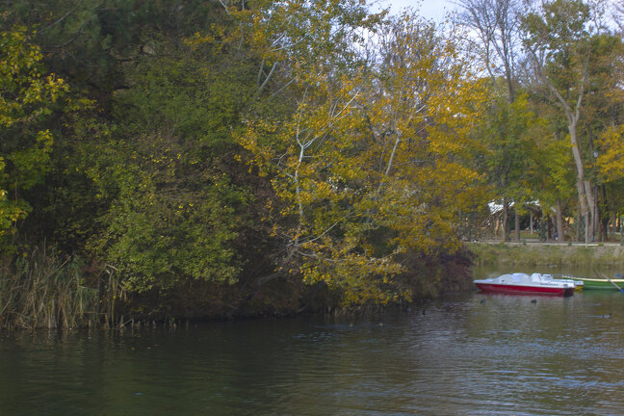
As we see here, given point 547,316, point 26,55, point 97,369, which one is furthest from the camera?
point 547,316

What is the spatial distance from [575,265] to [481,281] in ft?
58.6

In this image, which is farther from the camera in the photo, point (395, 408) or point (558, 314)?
point (558, 314)

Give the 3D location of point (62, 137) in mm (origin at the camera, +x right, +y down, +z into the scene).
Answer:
(-7369, -2088, 28211)

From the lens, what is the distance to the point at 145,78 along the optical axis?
29.6 metres

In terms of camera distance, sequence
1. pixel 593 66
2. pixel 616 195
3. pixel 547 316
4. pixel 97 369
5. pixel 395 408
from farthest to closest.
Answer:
pixel 616 195 → pixel 593 66 → pixel 547 316 → pixel 97 369 → pixel 395 408

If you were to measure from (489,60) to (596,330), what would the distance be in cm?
4083

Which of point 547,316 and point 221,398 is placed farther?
point 547,316

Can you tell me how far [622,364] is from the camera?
2204 cm

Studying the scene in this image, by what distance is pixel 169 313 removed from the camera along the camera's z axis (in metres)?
29.2

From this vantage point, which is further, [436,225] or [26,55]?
[436,225]

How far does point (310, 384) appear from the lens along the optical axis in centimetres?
1914

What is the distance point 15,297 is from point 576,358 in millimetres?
15103

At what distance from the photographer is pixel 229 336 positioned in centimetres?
2680

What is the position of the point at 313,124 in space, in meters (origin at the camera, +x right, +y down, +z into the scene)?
(0.04, -2.51, 28.82)

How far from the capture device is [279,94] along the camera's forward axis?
103 feet

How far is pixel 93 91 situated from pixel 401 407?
61.2 ft

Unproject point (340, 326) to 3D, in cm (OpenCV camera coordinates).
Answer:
(89, 372, 2988)

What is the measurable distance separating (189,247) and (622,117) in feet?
154

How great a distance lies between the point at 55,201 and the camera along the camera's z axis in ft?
91.4

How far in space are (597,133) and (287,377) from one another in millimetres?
52345

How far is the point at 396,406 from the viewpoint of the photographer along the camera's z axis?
16.8m

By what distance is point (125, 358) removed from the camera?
72.2 feet
